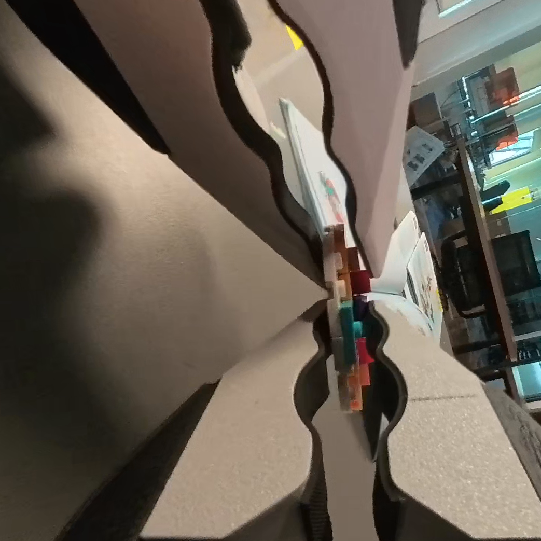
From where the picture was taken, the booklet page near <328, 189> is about 0.312 m away.
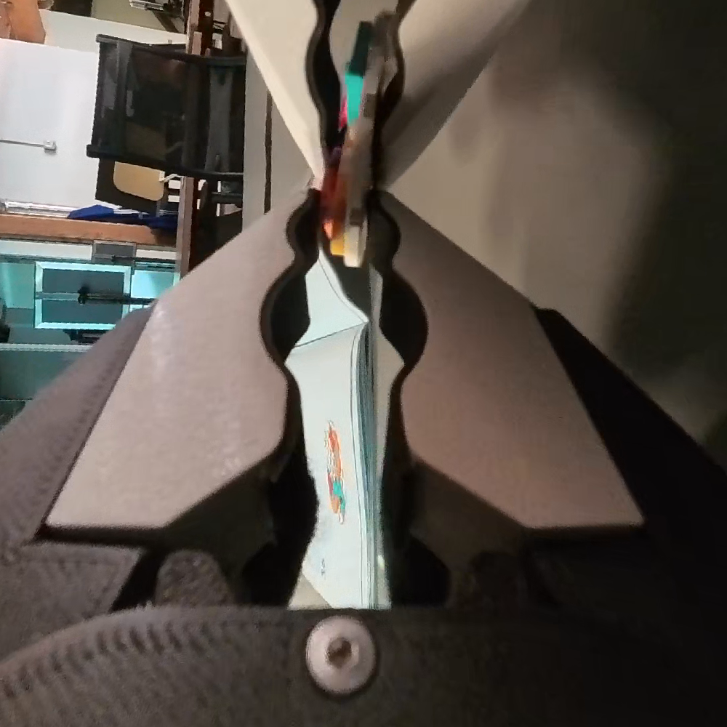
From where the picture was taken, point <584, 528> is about 0.070 m away.
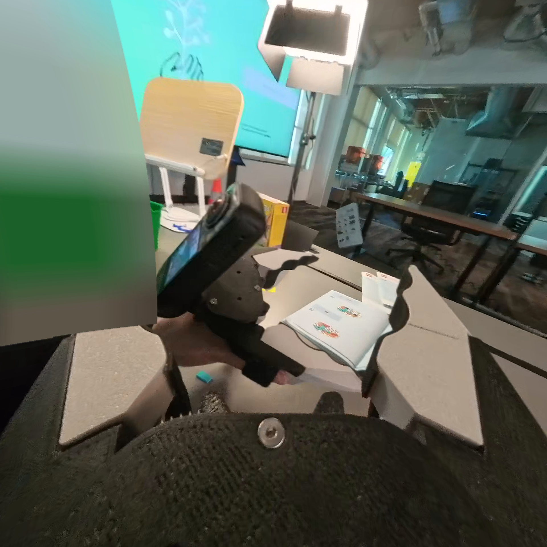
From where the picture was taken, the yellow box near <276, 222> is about 0.544 m away.
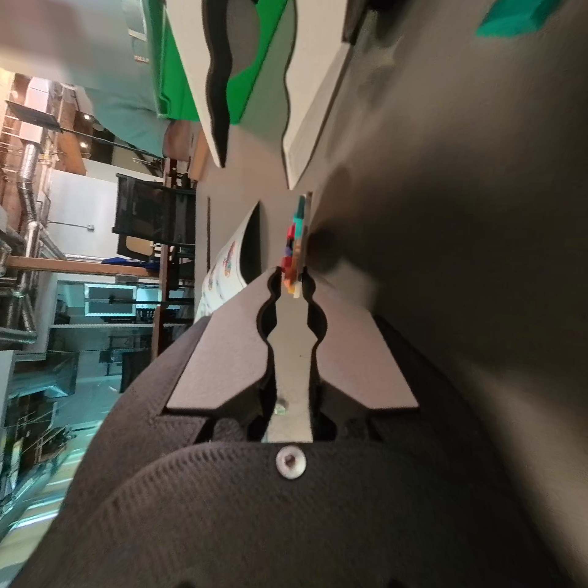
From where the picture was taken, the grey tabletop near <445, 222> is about 0.096 m away.
